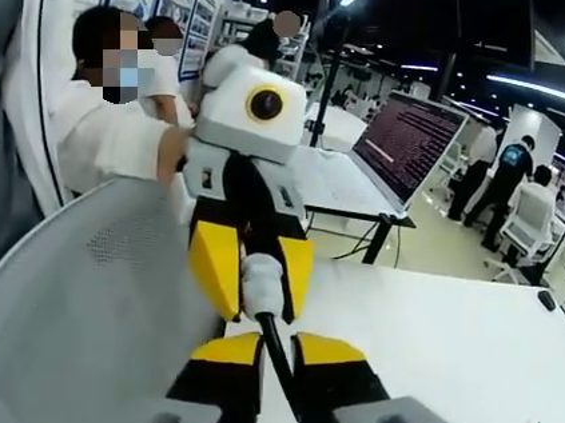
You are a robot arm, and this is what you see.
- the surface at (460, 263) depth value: 2.30 metres
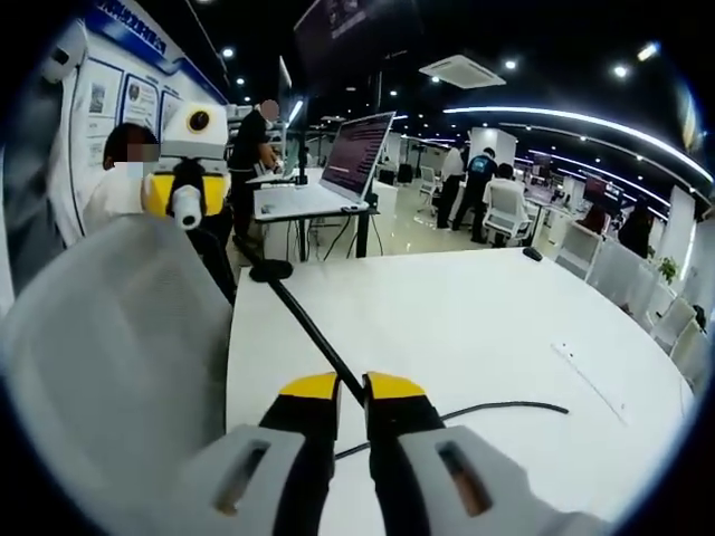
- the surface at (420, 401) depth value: 0.08 metres
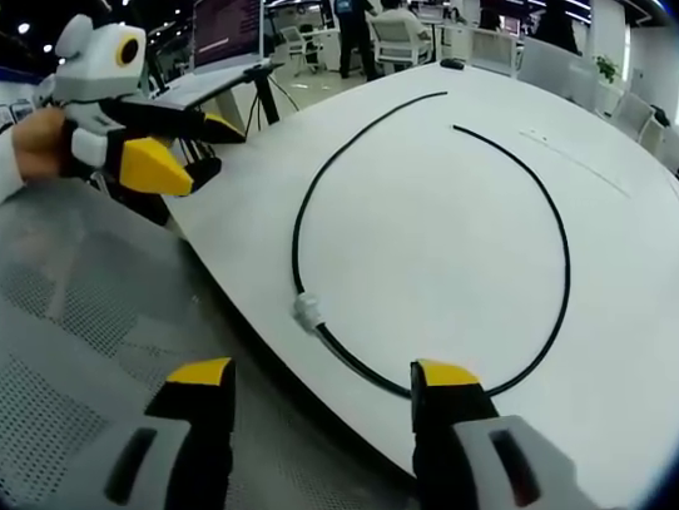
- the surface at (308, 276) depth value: 0.26 metres
